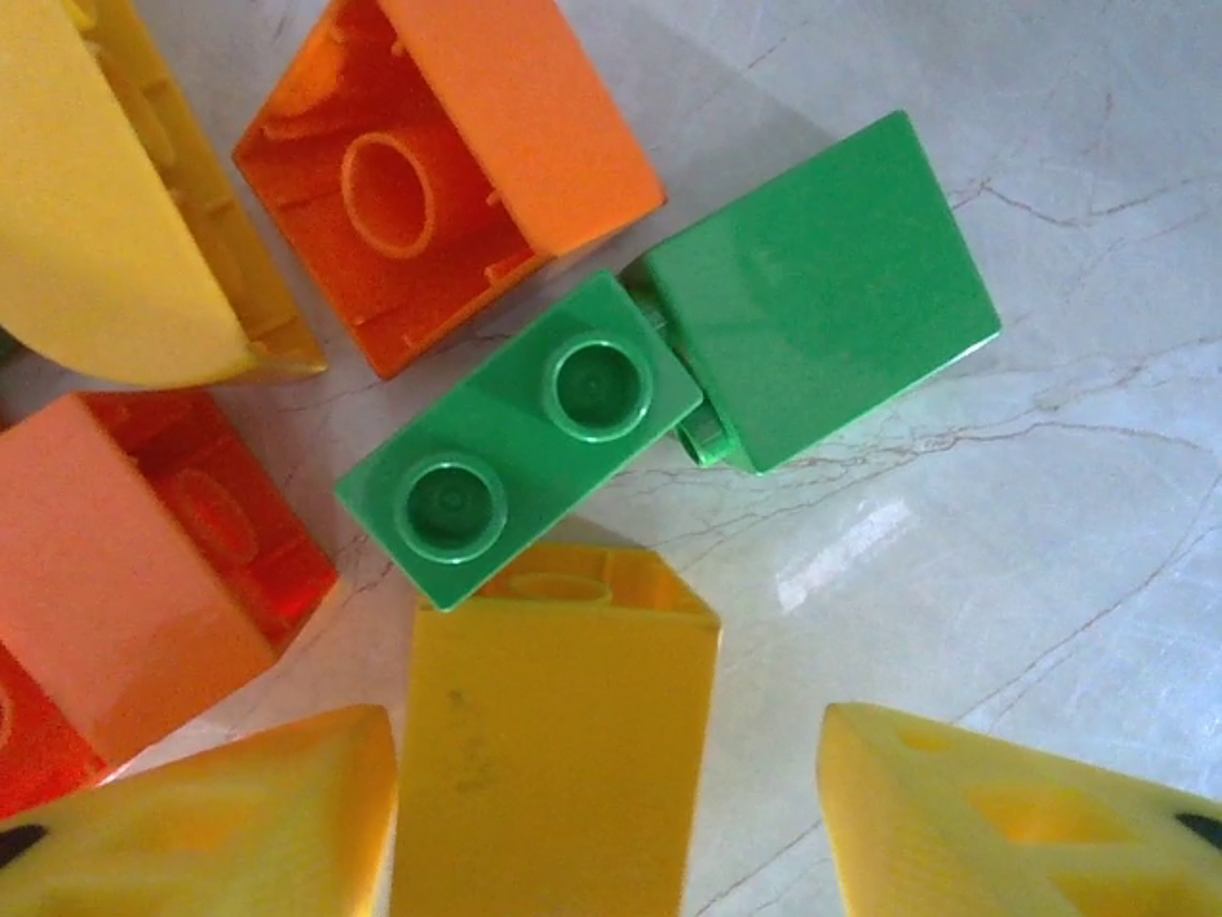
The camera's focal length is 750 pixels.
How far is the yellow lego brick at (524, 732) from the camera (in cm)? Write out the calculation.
Actual span: about 3.2 cm
Edges: (407, 723), (704, 748)
Span in pixels = sqrt((704 - 407)^2 + (748 - 723)^2) = 298 px
Depth = focal length * actual span / span in pixels = 750 * 3.2 / 298 = 8.1 cm
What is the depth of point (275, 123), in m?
0.082
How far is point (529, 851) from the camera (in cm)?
7.9
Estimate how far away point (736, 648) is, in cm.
11.3
